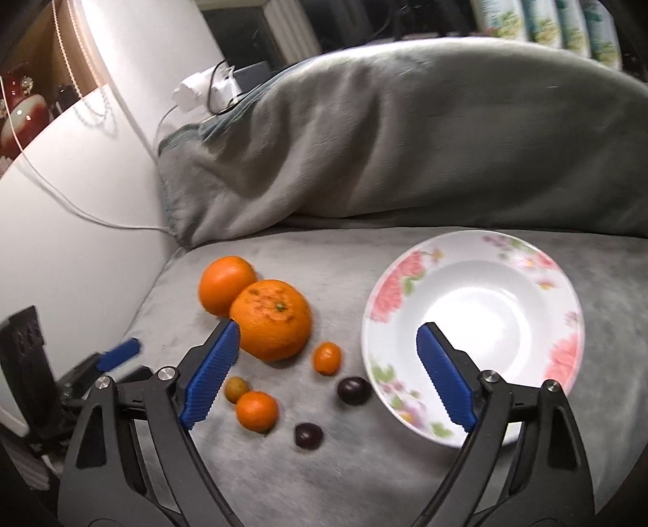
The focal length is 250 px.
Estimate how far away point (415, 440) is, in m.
0.133
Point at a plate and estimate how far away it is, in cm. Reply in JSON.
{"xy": [388, 300], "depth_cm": 19.9}
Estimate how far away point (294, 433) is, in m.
0.154
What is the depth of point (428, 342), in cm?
9.4
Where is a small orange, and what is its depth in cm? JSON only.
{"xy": [327, 357], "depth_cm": 19.0}
